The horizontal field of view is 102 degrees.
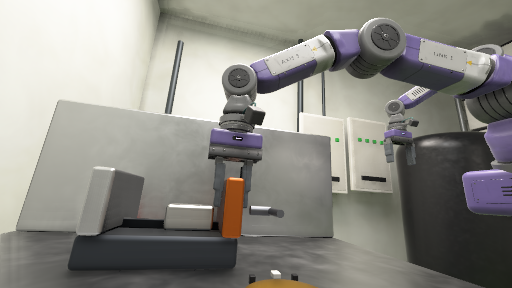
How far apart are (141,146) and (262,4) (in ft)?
7.572

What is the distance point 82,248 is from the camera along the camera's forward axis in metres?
0.268

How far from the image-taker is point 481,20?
7.476 feet

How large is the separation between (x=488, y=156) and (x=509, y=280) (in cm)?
77.2

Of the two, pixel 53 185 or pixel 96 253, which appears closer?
pixel 96 253

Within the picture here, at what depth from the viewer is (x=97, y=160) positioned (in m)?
0.532

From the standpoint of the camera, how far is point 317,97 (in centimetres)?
266.9

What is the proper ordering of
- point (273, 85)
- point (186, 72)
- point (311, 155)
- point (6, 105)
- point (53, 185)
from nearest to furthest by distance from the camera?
1. point (273, 85)
2. point (53, 185)
3. point (311, 155)
4. point (6, 105)
5. point (186, 72)

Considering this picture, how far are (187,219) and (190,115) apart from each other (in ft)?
6.594

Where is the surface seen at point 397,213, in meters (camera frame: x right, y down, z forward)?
(1.746, 0.858, 2.546)

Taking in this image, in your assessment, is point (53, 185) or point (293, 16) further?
point (293, 16)

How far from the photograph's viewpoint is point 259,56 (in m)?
2.605

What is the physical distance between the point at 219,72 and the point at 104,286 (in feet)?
7.943

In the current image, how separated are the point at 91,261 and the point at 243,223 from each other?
14.46 inches

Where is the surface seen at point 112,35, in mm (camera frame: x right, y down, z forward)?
(-1001, -757, 1440)

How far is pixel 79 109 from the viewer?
54.9cm

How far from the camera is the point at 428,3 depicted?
2.127 metres

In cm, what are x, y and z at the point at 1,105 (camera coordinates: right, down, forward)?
(-92.3, -14.0, 74.8)

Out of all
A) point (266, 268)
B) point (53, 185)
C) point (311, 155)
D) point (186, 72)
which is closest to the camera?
point (266, 268)

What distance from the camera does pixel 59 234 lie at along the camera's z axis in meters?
0.463

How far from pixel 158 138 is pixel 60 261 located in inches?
13.29

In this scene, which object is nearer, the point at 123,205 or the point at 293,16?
the point at 123,205

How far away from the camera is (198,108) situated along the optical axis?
2.258 metres
